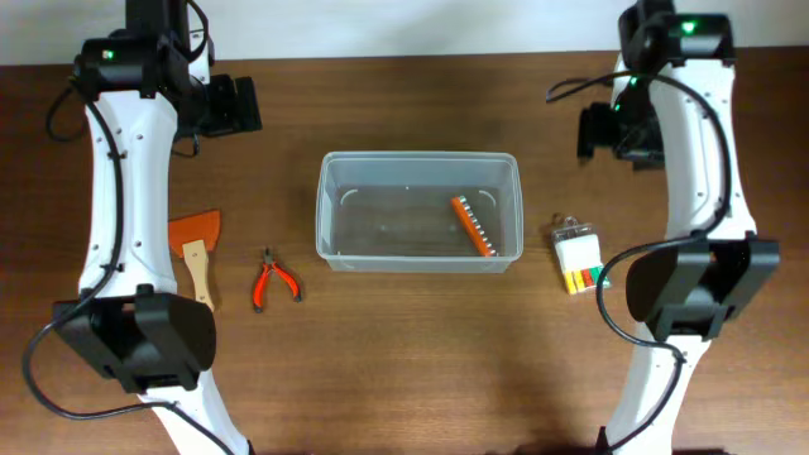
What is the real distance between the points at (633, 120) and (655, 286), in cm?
23.0
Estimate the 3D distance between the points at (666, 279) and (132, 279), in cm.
45.7
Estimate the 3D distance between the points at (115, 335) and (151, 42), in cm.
26.1
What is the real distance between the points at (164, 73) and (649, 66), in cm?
47.3
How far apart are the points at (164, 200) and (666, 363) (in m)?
0.52
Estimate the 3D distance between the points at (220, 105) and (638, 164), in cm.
55.8
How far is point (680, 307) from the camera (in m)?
0.55
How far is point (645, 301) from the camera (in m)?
0.56
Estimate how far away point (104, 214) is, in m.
0.47
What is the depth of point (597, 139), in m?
0.73
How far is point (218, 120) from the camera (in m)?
0.69
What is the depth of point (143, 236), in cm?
47.2
